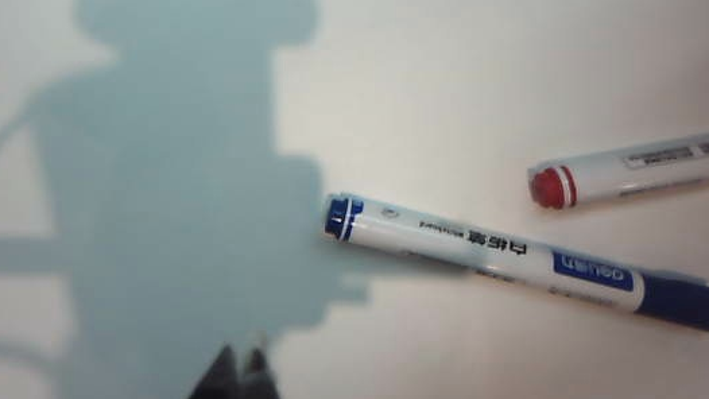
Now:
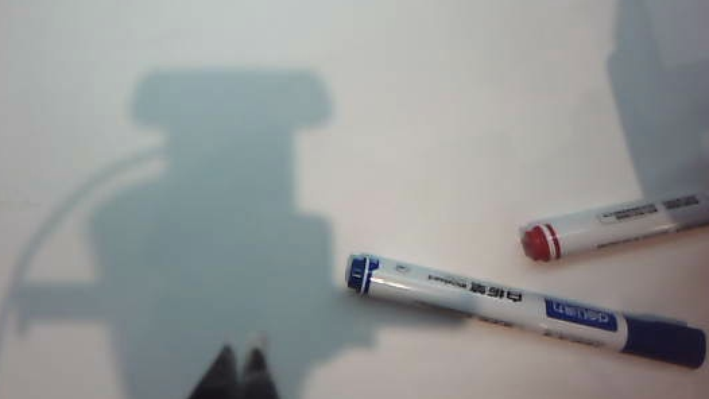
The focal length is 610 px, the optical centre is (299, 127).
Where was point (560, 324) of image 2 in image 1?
[568, 280]
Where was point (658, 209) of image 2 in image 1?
[693, 153]
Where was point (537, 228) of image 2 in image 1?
[550, 171]
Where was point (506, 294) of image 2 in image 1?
[508, 245]
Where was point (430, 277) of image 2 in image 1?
[422, 223]
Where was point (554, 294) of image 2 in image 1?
[564, 246]
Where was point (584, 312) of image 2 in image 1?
[596, 267]
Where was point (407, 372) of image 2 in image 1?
[392, 327]
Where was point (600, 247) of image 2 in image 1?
[623, 195]
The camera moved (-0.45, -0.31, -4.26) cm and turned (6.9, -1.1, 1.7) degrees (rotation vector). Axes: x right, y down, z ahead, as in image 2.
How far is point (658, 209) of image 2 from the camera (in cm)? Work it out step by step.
In image 1: (693, 153)
Lens distortion: small
Corrected for the turn = (693, 153) rotated by (-6.9, 1.1, -1.7) degrees = (716, 216)
Shift in x = 716 - 658 = 58 px
Pixels from centre = 716 - 299 = 417 px
Depth = (focal length * move right - pixels from centre * move ahead) / shift = (610 * (-0.45) - 417 * (-4.26)) / 58 = (-274.5 - (-1776.42)) / 58 = 1501.92 / 58 = 25.9 cm
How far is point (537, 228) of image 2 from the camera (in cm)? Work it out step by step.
In image 1: (550, 171)
Lens distortion: small
Corrected for the turn = (550, 171) rotated by (-6.9, 1.1, -1.7) degrees = (570, 239)
Shift in x = 570 - 537 = 33 px
Pixels from centre = 570 - 299 = 271 px
Depth = (focal length * move right - pixels from centre * move ahead) / shift = (610 * (-0.45) - 271 * (-4.26)) / 33 = (-274.5 - (-1154.46)) / 33 = 879.96 / 33 = 26.7 cm
